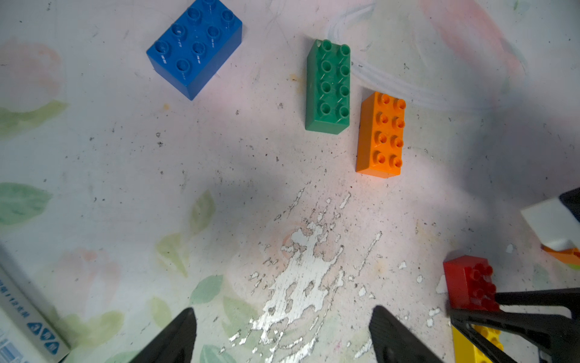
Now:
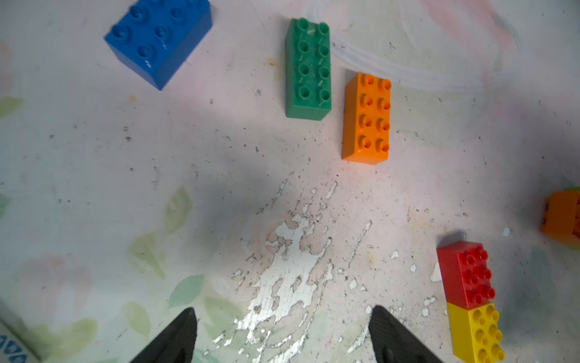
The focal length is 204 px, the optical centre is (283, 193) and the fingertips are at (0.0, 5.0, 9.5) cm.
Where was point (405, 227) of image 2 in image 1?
[413, 239]
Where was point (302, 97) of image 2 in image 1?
[323, 113]
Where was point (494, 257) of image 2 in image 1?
[498, 273]
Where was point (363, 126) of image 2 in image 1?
[378, 142]
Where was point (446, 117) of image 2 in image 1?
[455, 136]
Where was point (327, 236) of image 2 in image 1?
[339, 244]
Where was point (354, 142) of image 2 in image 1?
[369, 157]
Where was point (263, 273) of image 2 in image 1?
[278, 276]
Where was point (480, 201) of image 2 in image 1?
[485, 218]
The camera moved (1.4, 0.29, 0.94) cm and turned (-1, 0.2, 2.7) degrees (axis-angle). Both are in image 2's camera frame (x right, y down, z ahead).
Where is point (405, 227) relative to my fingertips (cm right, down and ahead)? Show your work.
Match in image 1: (413, 239)
Lens distortion: small
Without the rotation = (413, 239) rotated by (1, -0.2, -2.7) degrees = (413, 229)
Disparity in x = 413 - 405 = 8 px, too small to triangulate
Estimated depth ≈ 19.0 cm
Right of the camera ≈ 11.4 cm
Down from the camera ≈ 2.9 cm
From the fingertips = (right, down, depth) - fingertips = (11.4, 2.9, 19.0) - (0.0, 5.0, 9.5) = (11.4, -2.1, 9.5) cm
If I closed now, would that point be between the fingertips? no
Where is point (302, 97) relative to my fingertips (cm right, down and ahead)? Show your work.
Match in image 1: (323, 113)
Lens distortion: small
Without the rotation = (323, 113) rotated by (1, -0.2, -2.7) degrees = (319, 107)
Disparity in x = 319 - 302 = 17 px
Pixels from centre = 319 - 283 = 36 px
Depth = (focal length × move right - pixels from centre × move ahead) / disparity = (204 × 1.4 - 36 × 0.94) / 17 = (285.6 - 33.84) / 17 = 251.76 / 17 = 14.8 cm
Right of the camera ≈ 1.4 cm
Down from the camera ≈ -6.5 cm
From the fingertips = (right, down, depth) - fingertips = (1.4, -6.5, 14.8) - (0.0, 5.0, 9.5) = (1.4, -11.5, 5.3) cm
If I closed now, would that point be between the fingertips? no
